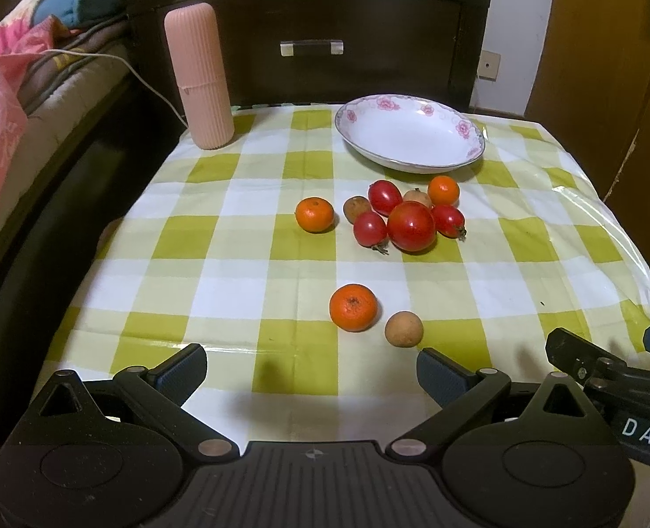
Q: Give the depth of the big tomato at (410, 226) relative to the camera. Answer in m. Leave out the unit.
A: 0.257
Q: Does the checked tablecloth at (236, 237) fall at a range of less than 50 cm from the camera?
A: Yes
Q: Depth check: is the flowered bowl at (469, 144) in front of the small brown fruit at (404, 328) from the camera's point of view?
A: No
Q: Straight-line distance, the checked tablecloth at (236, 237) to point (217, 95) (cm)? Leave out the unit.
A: 19.1
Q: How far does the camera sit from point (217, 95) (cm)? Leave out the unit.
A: 34.2
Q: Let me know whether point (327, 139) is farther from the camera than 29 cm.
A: Yes
